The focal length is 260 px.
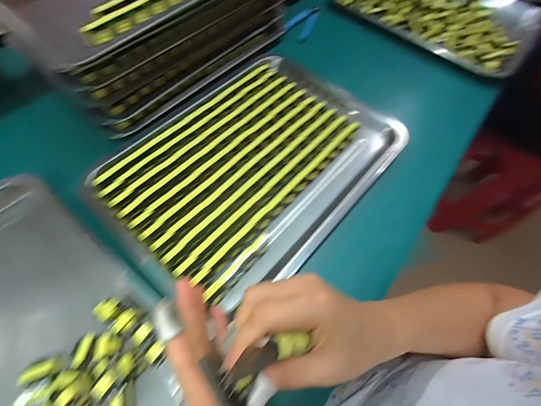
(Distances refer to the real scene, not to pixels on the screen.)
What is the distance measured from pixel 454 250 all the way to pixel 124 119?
139.3cm

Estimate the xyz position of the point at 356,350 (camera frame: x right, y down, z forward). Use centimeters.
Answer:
(5.9, 10.1, 17.8)

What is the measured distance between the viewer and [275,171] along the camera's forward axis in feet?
1.149

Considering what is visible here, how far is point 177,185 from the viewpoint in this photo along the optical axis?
0.334m

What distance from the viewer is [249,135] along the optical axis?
37.4cm

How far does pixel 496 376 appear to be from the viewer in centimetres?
21.8

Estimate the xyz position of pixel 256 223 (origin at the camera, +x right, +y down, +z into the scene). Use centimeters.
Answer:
(-1.7, 2.4, 30.7)

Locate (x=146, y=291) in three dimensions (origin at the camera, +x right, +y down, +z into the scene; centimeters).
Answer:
(-12.9, 9.2, 26.9)

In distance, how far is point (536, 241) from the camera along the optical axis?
107.2cm

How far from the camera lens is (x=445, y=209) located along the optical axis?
3.955 feet

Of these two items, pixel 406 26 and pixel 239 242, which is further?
pixel 406 26

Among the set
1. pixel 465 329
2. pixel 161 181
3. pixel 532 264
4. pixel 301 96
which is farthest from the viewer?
pixel 532 264

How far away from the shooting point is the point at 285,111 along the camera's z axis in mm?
402

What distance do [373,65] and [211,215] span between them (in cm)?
44.0

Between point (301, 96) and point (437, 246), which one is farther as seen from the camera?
point (437, 246)

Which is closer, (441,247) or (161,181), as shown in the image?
(161,181)

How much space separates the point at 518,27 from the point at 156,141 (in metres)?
0.845

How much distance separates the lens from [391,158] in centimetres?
37.1

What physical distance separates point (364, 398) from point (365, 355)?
153 mm

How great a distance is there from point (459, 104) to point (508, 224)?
97.2 cm

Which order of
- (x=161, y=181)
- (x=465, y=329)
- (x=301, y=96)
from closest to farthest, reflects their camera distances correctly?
(x=465, y=329), (x=161, y=181), (x=301, y=96)

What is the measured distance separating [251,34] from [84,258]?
447 millimetres

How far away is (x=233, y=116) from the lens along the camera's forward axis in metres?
0.392
